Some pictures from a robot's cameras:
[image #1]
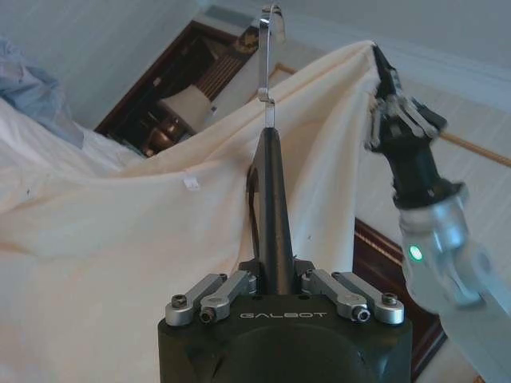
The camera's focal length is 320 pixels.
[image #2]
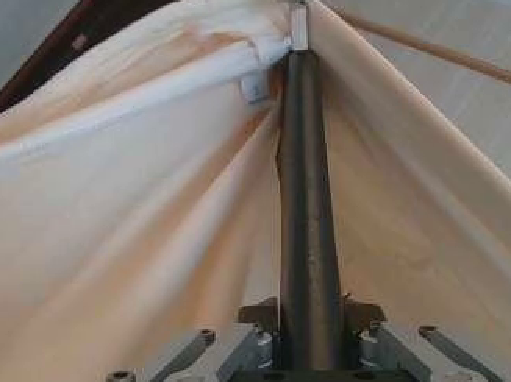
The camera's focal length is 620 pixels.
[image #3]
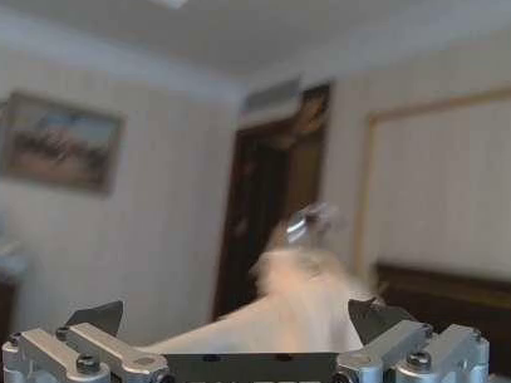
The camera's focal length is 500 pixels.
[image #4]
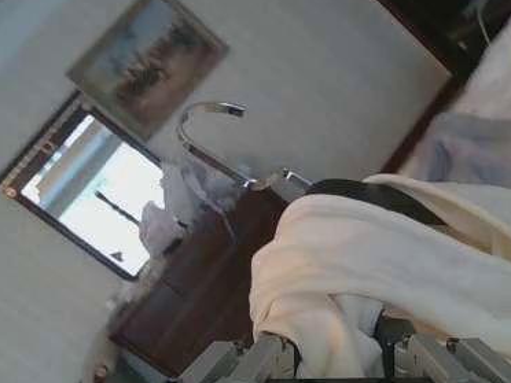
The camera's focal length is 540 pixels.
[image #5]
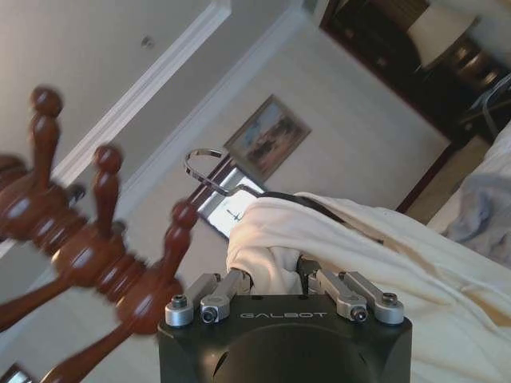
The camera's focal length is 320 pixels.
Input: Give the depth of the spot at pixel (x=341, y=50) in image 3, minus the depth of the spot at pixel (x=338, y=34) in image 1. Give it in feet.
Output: 1.6
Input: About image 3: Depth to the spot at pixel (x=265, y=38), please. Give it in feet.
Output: 10.5
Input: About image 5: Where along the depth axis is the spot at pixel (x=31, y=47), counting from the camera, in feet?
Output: 4.9
